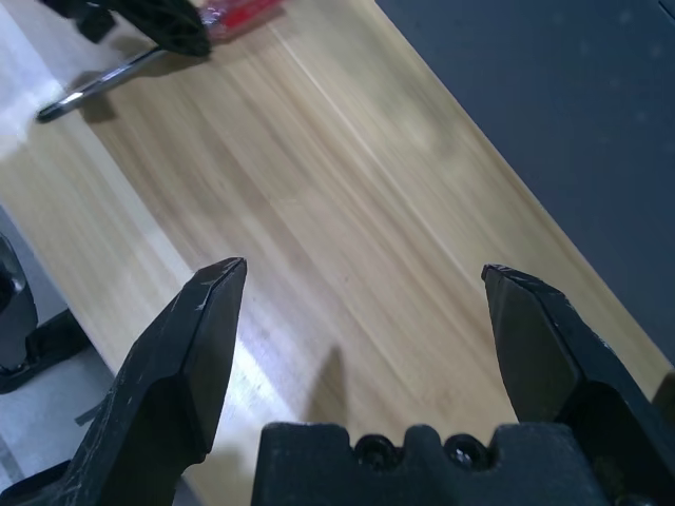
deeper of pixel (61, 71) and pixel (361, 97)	Pixel (361, 97).
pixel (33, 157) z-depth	21cm.
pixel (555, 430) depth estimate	6cm.
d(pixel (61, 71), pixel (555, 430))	28cm.
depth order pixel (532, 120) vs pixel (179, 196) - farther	Pixel (532, 120).
